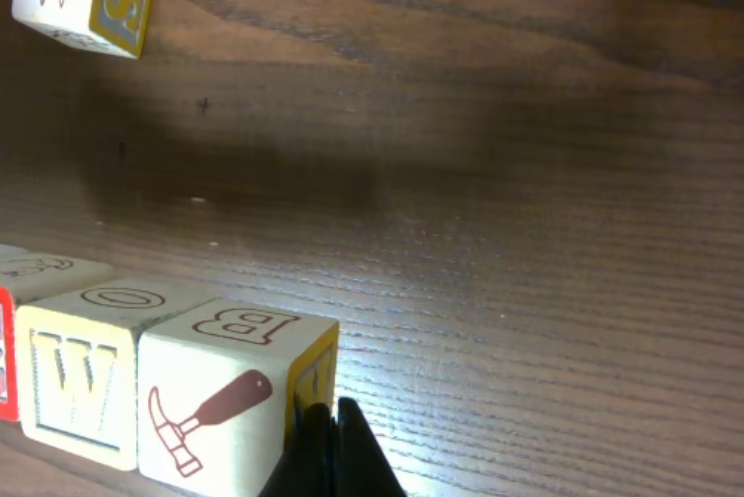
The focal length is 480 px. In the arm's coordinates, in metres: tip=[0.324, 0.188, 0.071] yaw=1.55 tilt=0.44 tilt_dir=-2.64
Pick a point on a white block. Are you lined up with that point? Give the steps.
White block: pixel (212, 416)
Spot straight below the gripper: (370, 352)
Error right in the image ~ -0.016 m
Error up in the image ~ 0.009 m, after correcting for the viewing angle (in raw pixels, the point is below the landing spot)
Image right, in the arm's axes = (cos(yaw), sin(yaw)) = (cos(1.55), sin(1.55)) = (0.021, 1.000)
Image up, in the arm's axes = (-sin(yaw), cos(yaw)) = (-1.000, 0.021)
Move = error right * image right + error up * image up = -0.016 * (0.021, 1.000) + 0.009 * (-1.000, 0.021) = (-0.009, -0.016) m
Target = tip + move = (0.324, 0.188) + (-0.009, -0.016) = (0.315, 0.172) m
Distance to move = sqrt((-0.009)**2 + (-0.016)**2) = 0.018 m
Lined up (within 0.02 m)? 0.018 < 0.02, so yes
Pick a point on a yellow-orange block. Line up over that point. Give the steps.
Yellow-orange block: pixel (79, 379)
Spot straight below the gripper: (370, 352)
Error right in the image ~ -0.045 m
Error up in the image ~ 0.012 m, after correcting for the viewing angle (in raw pixels, the point is below the landing spot)
Image right, in the arm's axes = (cos(yaw), sin(yaw)) = (cos(1.55), sin(1.55)) = (0.021, 1.000)
Image up, in the arm's axes = (-sin(yaw), cos(yaw)) = (-1.000, 0.021)
Move = error right * image right + error up * image up = -0.045 * (0.021, 1.000) + 0.012 * (-1.000, 0.021) = (-0.013, -0.045) m
Target = tip + move = (0.324, 0.188) + (-0.013, -0.045) = (0.311, 0.143) m
Distance to move = sqrt((-0.013)**2 + (-0.045)**2) = 0.047 m
Lined up before the move (within 0.02 m)? 0.047 >= 0.02, so no
